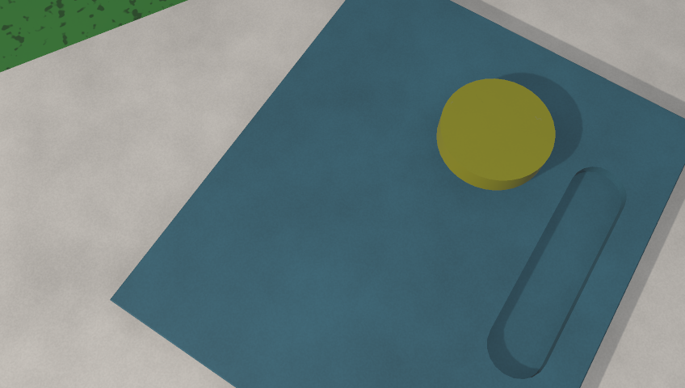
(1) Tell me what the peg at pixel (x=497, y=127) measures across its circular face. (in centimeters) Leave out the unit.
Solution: 4.7
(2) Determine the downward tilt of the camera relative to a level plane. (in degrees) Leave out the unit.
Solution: 68
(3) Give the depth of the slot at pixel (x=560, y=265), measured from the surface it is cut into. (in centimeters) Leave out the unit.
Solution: 0.5
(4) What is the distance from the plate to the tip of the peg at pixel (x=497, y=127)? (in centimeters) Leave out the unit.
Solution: 1.0
